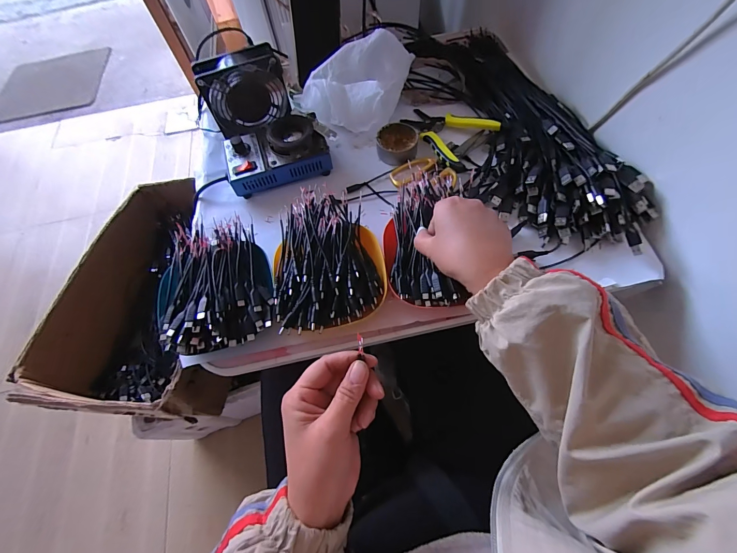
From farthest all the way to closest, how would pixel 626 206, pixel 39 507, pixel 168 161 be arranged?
1. pixel 168 161
2. pixel 39 507
3. pixel 626 206

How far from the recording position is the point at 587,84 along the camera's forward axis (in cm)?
47.5

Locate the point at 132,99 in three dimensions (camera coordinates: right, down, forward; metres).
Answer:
(-1.059, -0.794, 1.510)

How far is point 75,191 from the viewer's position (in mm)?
1266

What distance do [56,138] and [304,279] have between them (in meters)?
1.729

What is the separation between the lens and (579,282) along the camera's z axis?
256mm

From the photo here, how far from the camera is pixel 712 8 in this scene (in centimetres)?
31.8

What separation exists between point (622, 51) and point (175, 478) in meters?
1.147

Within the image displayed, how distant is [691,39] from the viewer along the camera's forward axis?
0.340m

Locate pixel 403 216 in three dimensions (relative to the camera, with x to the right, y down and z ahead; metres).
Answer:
(0.045, -0.076, 0.427)

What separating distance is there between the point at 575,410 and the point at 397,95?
49.9 cm

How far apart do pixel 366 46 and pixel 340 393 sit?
0.501 meters

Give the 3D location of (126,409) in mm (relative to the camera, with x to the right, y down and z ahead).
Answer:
(-358, 196, 498)

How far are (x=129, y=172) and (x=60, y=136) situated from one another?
0.443 m

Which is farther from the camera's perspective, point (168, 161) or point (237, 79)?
point (168, 161)

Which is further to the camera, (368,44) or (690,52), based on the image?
(368,44)

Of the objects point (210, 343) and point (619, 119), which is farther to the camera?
point (619, 119)

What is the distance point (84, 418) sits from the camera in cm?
87.8

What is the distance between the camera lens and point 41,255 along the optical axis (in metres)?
1.149

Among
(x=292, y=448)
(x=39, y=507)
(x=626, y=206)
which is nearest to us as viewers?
(x=292, y=448)

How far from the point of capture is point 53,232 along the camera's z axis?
117.7cm

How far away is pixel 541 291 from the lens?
0.255 metres

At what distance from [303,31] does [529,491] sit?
2.289 feet
